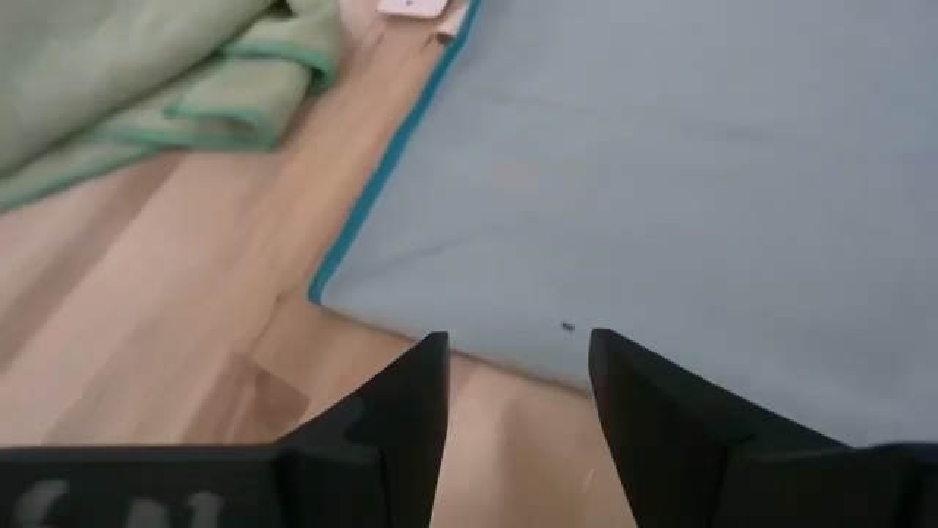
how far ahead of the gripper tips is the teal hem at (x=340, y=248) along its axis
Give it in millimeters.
72 millimeters.
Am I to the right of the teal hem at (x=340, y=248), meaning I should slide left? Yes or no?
Yes.
